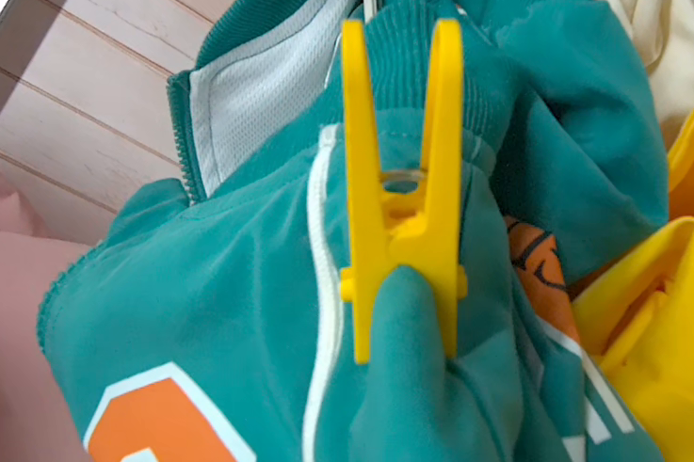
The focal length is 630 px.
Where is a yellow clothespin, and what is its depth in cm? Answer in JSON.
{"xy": [404, 221], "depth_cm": 9.6}
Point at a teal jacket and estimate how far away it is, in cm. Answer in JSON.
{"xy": [279, 460], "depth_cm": 11.1}
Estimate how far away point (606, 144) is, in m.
0.17
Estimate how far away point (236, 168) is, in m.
0.17
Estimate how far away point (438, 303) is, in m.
0.09
